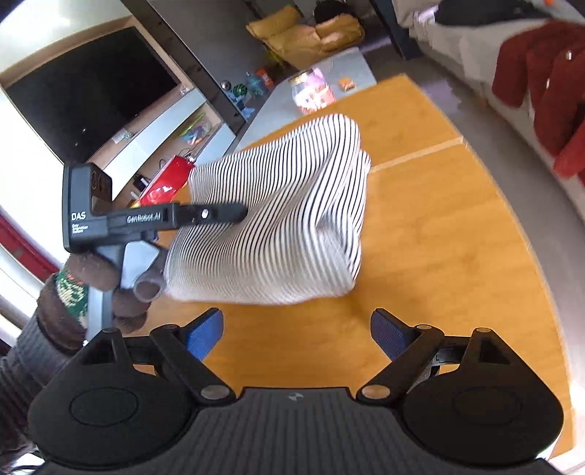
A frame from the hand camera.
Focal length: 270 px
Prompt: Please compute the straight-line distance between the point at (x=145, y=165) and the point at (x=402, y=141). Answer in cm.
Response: Straight line: 224.7 centimeters.

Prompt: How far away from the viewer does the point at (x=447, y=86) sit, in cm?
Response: Close to 125.1 centimeters.

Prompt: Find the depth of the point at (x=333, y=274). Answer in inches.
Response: It's roughly 7.0 inches from the lens.

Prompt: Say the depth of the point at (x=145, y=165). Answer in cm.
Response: It's 195.4 centimeters away.

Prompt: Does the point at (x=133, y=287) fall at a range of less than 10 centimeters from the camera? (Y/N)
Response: N.

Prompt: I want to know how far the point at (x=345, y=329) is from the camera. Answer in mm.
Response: That's 173 millimeters.

